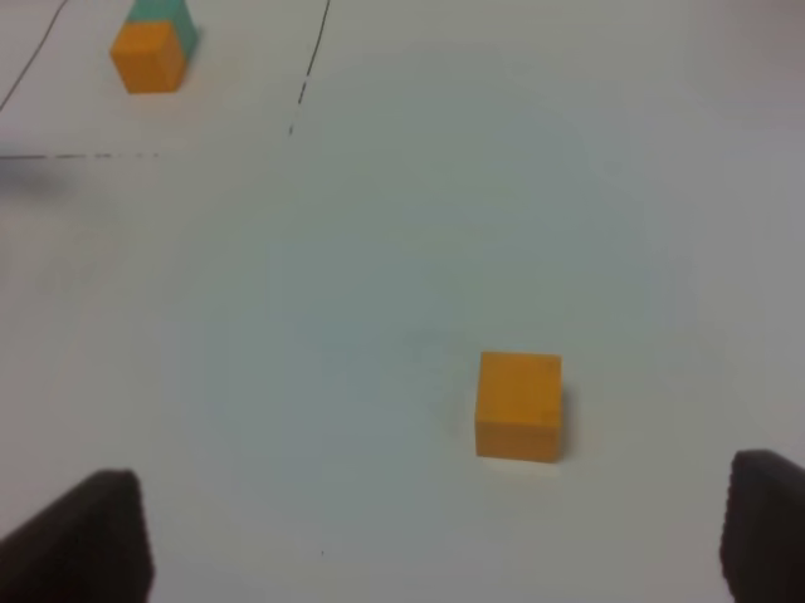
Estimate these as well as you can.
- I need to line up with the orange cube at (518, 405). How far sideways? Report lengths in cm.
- Right by 5.3 cm
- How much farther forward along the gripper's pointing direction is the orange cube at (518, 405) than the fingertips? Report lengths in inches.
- 8.6 in
